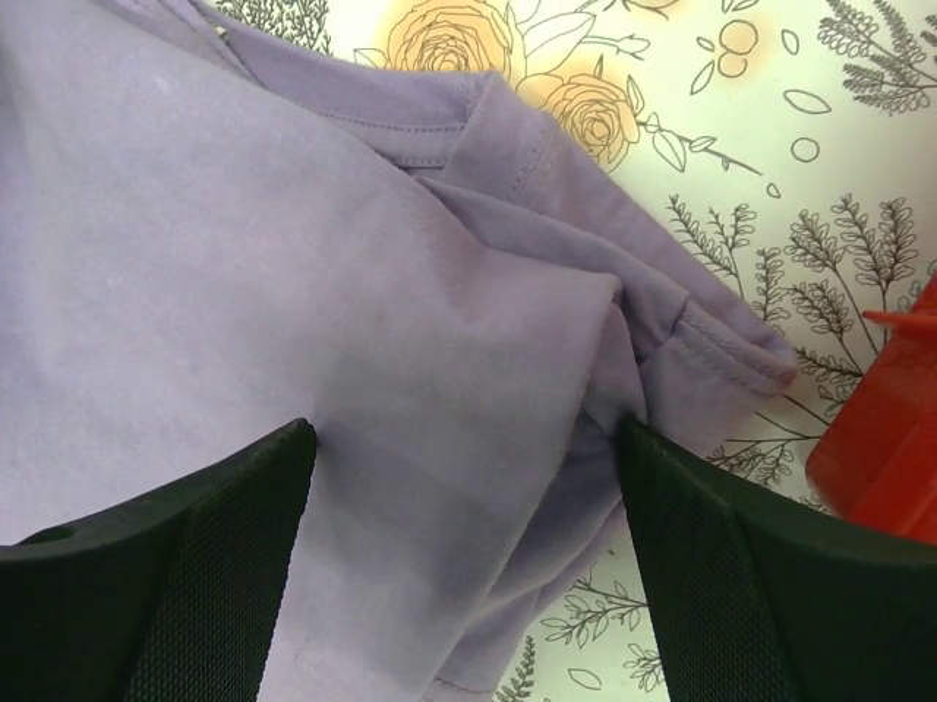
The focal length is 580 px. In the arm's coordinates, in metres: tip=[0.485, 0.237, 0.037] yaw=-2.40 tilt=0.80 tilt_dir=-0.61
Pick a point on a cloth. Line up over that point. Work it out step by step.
Cloth: at (385, 256)
Spot straight below the gripper: (463, 431)
Gap right in the picture ≈ -0.014 m
Gap up in the picture ≈ 0.044 m
Picture right, in the arm's axes = (cos(yaw), sin(yaw)) = (cos(-2.40), sin(-2.40)) = (-0.737, -0.675)
Picture up, in the arm's axes = (-sin(yaw), cos(yaw)) = (0.675, -0.737)
Move = gap right × picture right + gap up × picture up = -0.014 × (-0.737, -0.675) + 0.044 × (0.675, -0.737) = (0.040, -0.023) m
Goal = tip + move = (0.485, 0.237) + (0.040, -0.023) = (0.525, 0.214) m
Distance to move = √(0.040² + (-0.023)²) = 0.046 m
Already lined up (within 0.02 m)? 0.046 ≥ 0.02, so no
